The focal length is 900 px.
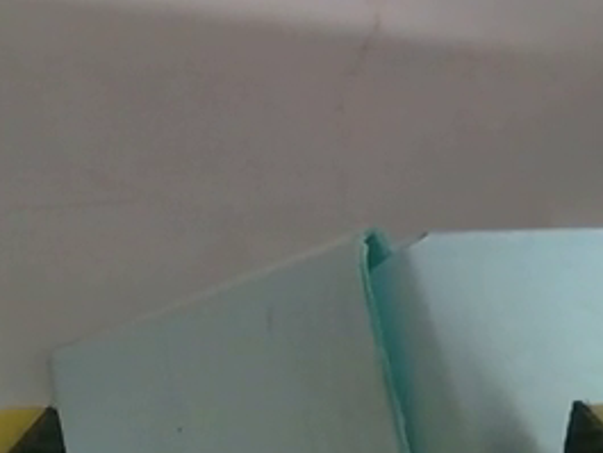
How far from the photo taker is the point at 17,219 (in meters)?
0.180

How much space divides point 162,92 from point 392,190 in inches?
2.72

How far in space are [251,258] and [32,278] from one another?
0.051m

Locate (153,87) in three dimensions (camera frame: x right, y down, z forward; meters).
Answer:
(-0.034, -0.032, 0.204)

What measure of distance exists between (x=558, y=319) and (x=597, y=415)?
0.020 meters

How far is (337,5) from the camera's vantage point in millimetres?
241

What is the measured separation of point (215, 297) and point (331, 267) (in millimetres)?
26

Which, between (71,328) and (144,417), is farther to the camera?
(71,328)

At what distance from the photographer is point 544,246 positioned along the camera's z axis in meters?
0.110

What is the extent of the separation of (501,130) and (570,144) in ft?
0.104

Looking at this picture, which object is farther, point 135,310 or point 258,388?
point 135,310

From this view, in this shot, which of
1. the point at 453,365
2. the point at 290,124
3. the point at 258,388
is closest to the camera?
the point at 453,365

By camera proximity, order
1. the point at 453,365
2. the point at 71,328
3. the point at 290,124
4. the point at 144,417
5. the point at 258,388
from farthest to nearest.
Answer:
the point at 290,124 → the point at 71,328 → the point at 144,417 → the point at 258,388 → the point at 453,365

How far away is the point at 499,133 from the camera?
0.879ft

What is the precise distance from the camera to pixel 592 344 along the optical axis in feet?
0.363

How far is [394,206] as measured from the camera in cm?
23.8

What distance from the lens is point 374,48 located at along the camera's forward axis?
0.806 ft

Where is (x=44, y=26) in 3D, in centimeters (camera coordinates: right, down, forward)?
(-5.6, -4.4, 19.1)

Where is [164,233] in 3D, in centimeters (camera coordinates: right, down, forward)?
(-3.0, 0.1, 19.8)

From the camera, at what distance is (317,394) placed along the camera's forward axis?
0.355ft

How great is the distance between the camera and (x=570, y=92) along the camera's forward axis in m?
0.293

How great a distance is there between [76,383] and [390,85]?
123 mm
